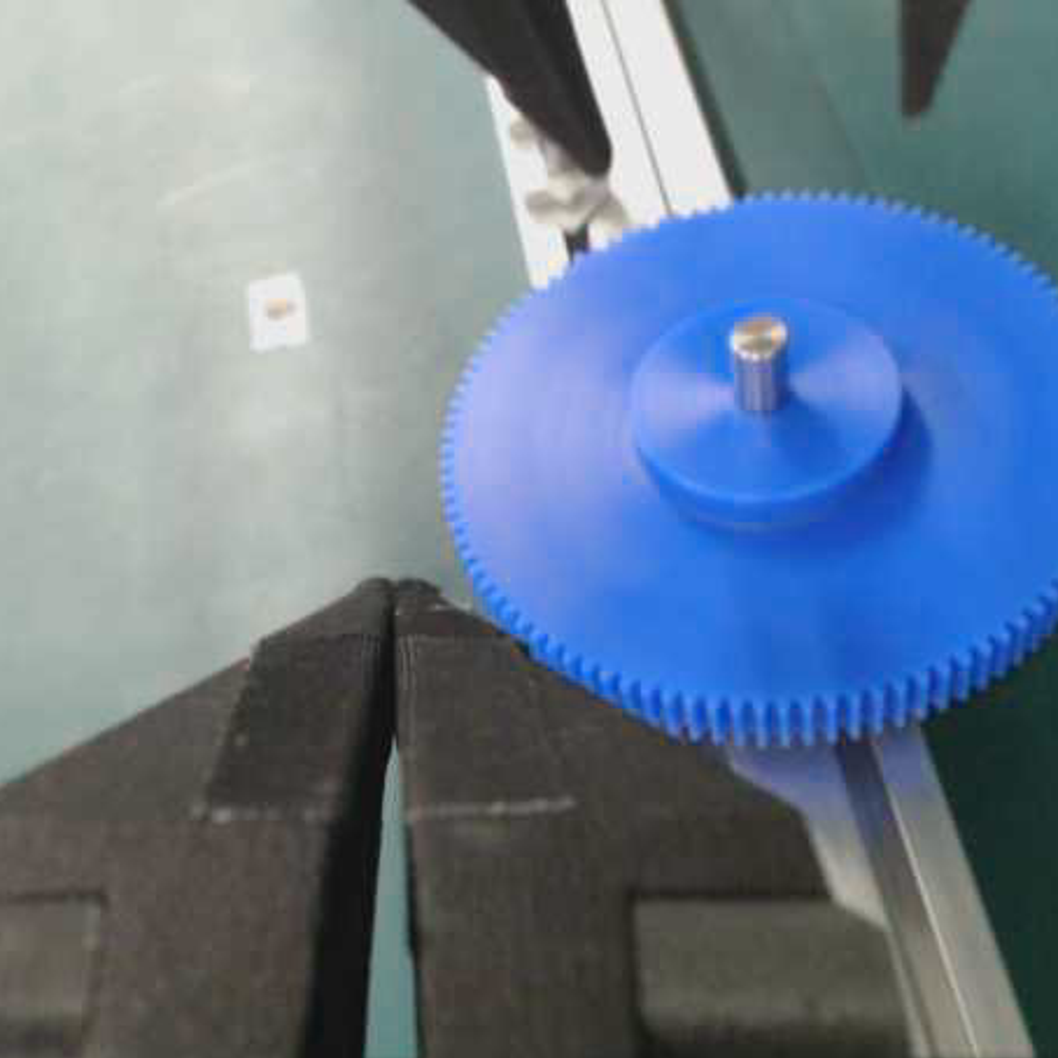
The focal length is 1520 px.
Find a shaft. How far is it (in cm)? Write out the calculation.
Location: (760, 362)
Edges: (749, 409), (763, 314)
Size in the image = sqrt((763 - 749)**2 + (409 - 314)**2) = 96 px
Physical size ~ 2.1 cm
Depth = focal length * physical size / size in the image = 1520 * 2.1 / 96 = 33.2 cm
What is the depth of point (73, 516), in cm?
44.8
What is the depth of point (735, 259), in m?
0.366
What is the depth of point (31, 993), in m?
0.081
